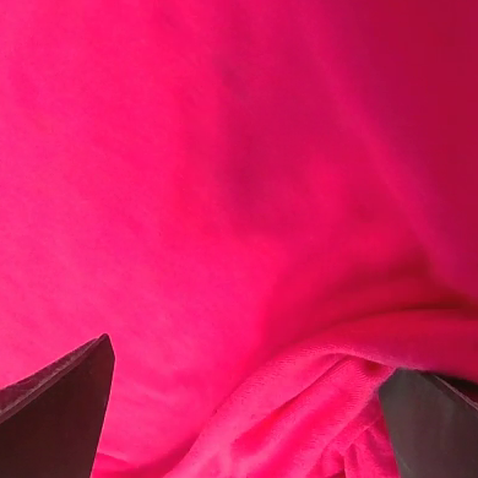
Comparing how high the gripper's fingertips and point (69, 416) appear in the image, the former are higher.
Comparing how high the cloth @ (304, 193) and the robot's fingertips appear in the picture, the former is higher.
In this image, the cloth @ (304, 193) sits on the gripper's right.
